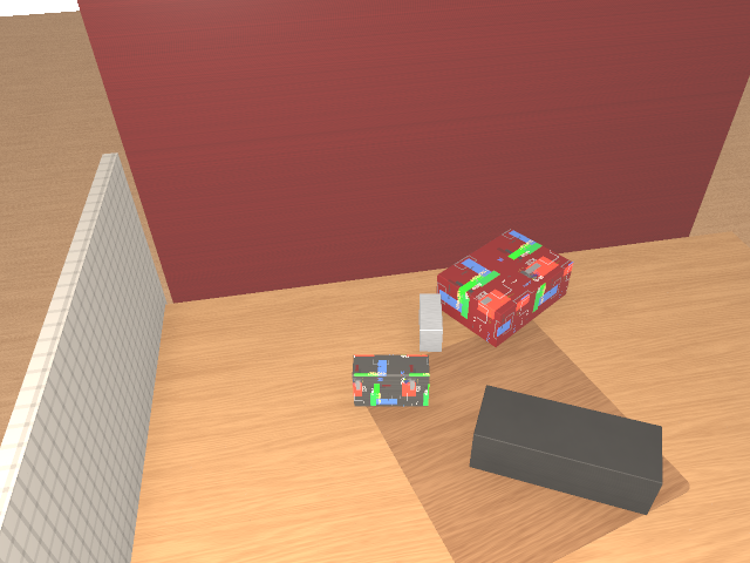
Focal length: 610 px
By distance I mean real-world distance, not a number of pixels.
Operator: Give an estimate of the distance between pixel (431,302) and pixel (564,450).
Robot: 30.9 cm
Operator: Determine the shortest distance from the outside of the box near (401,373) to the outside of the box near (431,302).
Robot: 6.6 cm
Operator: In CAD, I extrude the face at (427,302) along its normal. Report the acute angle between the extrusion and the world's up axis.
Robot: 0 degrees
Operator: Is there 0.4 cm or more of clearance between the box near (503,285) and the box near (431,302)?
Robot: yes
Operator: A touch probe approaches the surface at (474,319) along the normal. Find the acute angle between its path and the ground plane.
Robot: 0 degrees
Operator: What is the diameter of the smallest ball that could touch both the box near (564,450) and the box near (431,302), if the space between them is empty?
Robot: 12.7 cm
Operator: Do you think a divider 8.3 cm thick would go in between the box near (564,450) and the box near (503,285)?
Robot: yes
